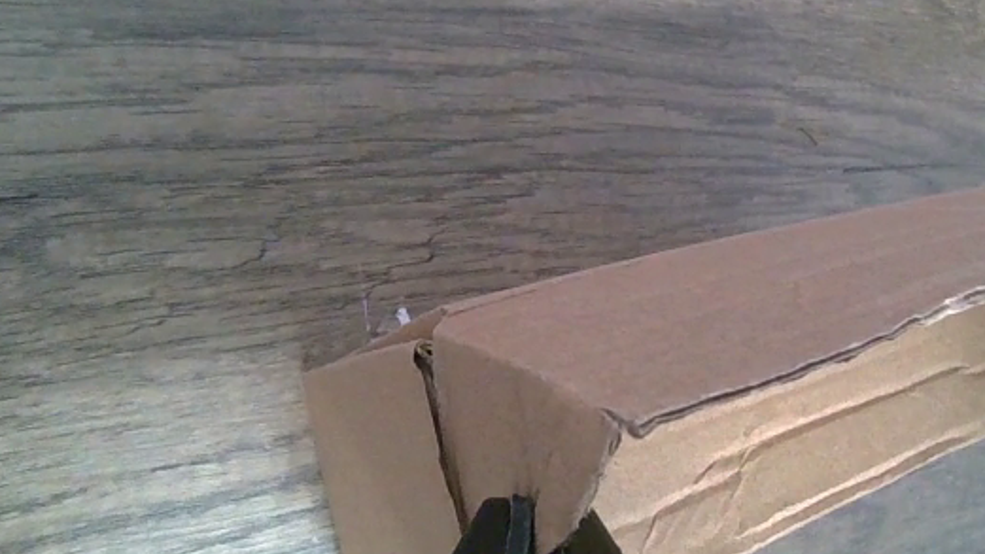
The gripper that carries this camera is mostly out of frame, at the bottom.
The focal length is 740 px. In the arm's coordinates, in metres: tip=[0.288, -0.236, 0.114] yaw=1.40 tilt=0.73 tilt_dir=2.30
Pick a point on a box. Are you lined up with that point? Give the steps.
Box: at (585, 416)
Going straight down, the gripper lands at: (442, 499)
Offset right in the image ≈ -0.005 m, ignoring height (the point only appears right of the landing spot because of the viewpoint)
Offset up in the image ≈ 0.017 m
Image right, in the arm's axes = (cos(yaw), sin(yaw)) = (cos(1.40), sin(1.40)) = (0.170, 0.985)
Image up, in the arm's axes = (-sin(yaw), cos(yaw)) = (-0.985, 0.170)
Move = offset right × image right + offset up × image up = -0.005 × (0.170, 0.985) + 0.017 × (-0.985, 0.170) = (-0.018, -0.002) m
New position = tip + move = (0.288, -0.236) + (-0.018, -0.002) = (0.270, -0.238) m
Length of the move = √((-0.018)² + (-0.002)²) = 0.018 m
Lined up (within 0.02 m)? 0.018 < 0.02, so yes
